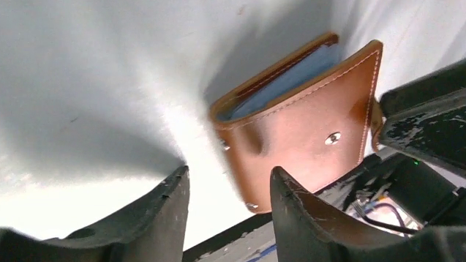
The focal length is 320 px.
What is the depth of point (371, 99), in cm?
15.7
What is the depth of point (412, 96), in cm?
16.6
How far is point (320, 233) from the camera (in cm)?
7.4
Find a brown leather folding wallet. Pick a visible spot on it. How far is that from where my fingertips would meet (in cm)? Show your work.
Where the fingertips would meet: pixel (227, 175), depth ≈ 14.9 cm
Brown leather folding wallet: pixel (298, 131), depth ≈ 14.8 cm
Ahead = object depth − fingertip depth = 14.8 − 14.9 = -0.1 cm
Right of the fingertips ≈ 3.3 cm
Down from the fingertips ≈ -2.1 cm
Straight-line distance = √(ahead² + right² + down²) = √((-0.1)² + 3.3² + (-2.1)²) = 3.9 cm
